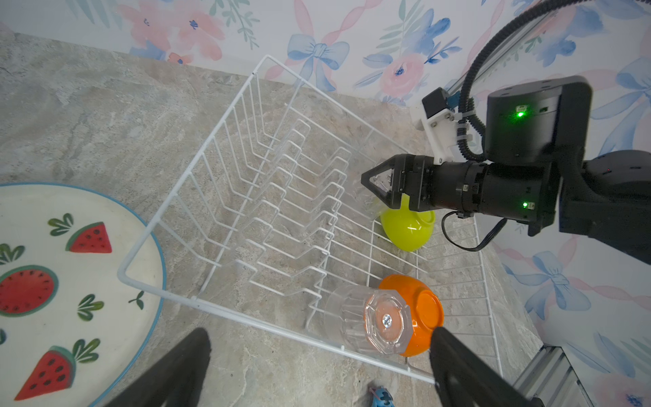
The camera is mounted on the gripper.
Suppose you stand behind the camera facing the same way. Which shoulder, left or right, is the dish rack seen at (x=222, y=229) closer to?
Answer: Left
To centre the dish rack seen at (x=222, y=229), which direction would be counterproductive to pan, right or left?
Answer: Right
